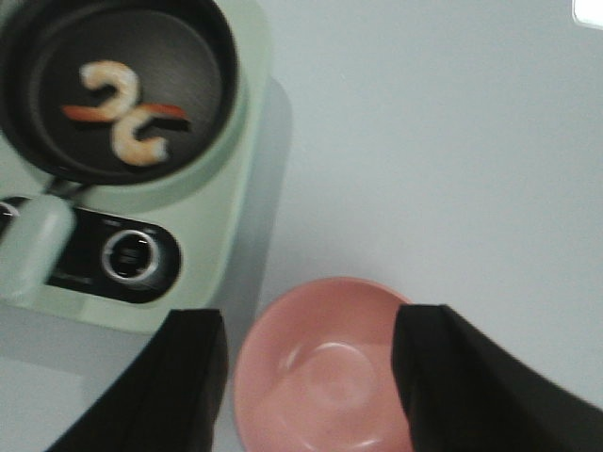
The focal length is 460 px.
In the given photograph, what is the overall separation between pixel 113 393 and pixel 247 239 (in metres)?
0.271

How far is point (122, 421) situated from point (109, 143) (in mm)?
274

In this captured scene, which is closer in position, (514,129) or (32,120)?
(32,120)

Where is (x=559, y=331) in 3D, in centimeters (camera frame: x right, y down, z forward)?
(18.8, 8.4, 33.8)

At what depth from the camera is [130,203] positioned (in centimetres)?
30.0

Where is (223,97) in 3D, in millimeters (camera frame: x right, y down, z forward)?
(-52, -81, 320)

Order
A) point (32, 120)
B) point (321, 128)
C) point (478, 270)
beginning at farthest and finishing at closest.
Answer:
1. point (321, 128)
2. point (478, 270)
3. point (32, 120)

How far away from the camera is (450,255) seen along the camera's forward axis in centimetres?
35.2

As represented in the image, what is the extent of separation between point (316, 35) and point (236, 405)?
0.310 meters

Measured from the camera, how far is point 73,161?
0.305 meters

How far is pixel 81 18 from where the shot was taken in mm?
342

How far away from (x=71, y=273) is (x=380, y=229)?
21.4 cm

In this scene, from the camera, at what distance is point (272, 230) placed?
0.351 m

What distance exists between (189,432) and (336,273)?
0.905 feet

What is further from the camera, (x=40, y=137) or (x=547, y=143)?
(x=547, y=143)

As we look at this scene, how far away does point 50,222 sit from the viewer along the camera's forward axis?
262 millimetres

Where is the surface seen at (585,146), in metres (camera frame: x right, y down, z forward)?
(0.234, -0.056, 0.383)

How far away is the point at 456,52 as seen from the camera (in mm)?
409

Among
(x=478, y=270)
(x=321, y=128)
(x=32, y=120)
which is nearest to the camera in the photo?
(x=32, y=120)

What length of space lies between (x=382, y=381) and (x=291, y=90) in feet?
0.789

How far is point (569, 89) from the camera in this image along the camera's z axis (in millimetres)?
399

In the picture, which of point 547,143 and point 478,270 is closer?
point 478,270

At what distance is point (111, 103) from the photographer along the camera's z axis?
32.0 centimetres
